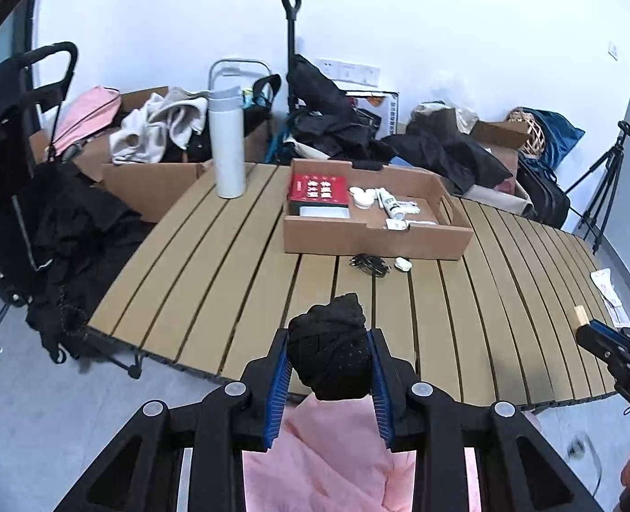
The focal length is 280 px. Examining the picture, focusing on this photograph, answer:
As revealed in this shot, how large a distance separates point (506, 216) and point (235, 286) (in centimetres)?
67.4

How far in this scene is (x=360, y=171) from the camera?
0.56 m

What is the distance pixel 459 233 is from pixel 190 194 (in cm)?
53.5

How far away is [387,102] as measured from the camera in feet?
3.01

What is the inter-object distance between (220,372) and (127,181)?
2.293 ft

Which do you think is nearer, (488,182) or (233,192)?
(233,192)

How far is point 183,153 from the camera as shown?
0.68m

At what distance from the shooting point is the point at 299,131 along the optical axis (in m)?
0.73

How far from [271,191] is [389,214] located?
0.816 ft

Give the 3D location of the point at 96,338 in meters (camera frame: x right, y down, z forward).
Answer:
(-0.585, 0.212, 0.554)

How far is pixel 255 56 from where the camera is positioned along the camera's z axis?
3.028ft

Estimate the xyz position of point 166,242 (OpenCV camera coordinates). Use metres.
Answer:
(-0.263, -0.026, 0.445)

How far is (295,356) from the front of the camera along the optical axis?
4.12 inches

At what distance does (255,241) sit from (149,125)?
0.54 metres

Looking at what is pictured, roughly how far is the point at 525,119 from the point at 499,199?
0.53m

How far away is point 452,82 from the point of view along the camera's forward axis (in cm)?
86.0

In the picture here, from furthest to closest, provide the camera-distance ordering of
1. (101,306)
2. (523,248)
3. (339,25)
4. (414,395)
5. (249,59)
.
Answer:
(249,59) > (339,25) > (523,248) > (101,306) > (414,395)

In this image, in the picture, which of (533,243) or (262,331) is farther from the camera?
(533,243)

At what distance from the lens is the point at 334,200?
50.2 cm

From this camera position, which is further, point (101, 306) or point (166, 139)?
point (166, 139)

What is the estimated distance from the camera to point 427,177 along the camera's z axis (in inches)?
22.30

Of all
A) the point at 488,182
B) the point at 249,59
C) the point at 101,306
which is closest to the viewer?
the point at 101,306

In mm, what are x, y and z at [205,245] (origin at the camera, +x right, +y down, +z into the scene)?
(-183, -18, 444)
